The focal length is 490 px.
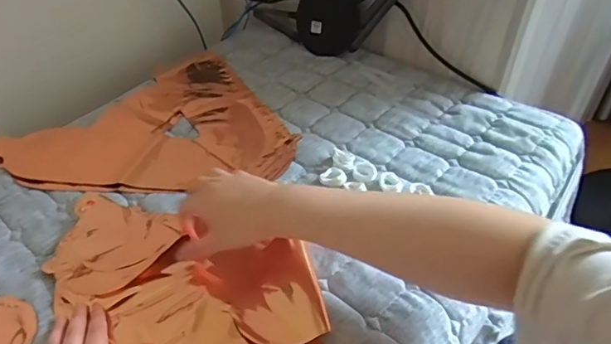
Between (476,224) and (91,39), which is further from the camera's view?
(91,39)

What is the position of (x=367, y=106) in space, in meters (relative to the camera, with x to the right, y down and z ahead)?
(0.087, -0.096, 0.740)

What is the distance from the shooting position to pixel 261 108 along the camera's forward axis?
735 millimetres

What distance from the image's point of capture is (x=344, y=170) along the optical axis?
64.0cm

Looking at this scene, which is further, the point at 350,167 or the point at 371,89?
the point at 371,89

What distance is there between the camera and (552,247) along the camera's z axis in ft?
1.31

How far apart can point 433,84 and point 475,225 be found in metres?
0.41

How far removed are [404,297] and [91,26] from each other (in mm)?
662

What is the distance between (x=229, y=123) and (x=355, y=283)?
1.029 feet

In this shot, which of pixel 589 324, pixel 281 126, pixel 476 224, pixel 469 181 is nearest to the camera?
pixel 589 324

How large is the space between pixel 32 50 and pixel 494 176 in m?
0.72

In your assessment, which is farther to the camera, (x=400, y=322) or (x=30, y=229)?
(x=30, y=229)

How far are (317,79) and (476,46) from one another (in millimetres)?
232

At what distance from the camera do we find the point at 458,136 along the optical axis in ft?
2.29

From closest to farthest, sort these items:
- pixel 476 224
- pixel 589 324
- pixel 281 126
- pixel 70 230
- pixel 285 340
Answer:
pixel 589 324
pixel 476 224
pixel 285 340
pixel 70 230
pixel 281 126

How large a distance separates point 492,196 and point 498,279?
0.695 ft

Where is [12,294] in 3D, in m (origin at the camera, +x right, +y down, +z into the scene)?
(-0.324, 0.135, 0.499)

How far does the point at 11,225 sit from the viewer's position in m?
0.57

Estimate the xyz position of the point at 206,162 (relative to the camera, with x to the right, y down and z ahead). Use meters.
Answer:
(-0.136, -0.012, 0.657)

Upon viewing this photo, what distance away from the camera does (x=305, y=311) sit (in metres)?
0.48

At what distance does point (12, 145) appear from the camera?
67.4cm

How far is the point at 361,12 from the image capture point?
79.2 centimetres

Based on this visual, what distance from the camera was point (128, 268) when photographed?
520mm
